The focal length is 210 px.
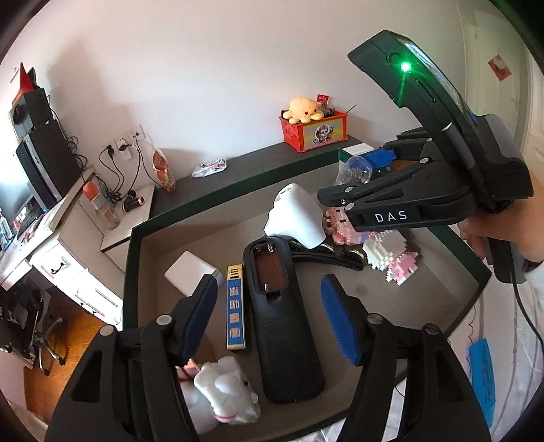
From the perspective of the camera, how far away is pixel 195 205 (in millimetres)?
226

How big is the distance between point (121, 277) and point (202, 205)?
0.970 meters

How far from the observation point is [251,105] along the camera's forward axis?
99.9cm

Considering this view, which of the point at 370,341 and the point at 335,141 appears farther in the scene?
the point at 335,141

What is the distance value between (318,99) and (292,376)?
4.303 ft

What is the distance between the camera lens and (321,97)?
105.9 cm

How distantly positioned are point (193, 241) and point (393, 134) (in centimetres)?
183.6

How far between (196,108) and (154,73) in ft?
1.008

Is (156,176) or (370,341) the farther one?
(156,176)

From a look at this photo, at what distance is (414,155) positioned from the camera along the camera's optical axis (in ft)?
0.468

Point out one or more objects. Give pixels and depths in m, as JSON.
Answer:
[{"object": "black remote", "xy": [282, 326], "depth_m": 0.146}, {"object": "dark green tray", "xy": [134, 258], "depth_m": 0.187}, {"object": "white toy", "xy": [224, 391], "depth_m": 0.089}, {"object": "white power bank", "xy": [190, 277], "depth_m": 0.187}]

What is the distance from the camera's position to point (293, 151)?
1.061m

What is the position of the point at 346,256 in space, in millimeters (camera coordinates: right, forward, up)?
(75, 186, -31)

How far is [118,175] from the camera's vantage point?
92.6 cm

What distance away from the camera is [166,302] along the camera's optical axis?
192 millimetres

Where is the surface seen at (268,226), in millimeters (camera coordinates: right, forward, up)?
(1, 211, -3)

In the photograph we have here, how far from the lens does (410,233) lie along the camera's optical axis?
0.179 m

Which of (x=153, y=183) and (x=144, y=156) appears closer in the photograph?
(x=144, y=156)
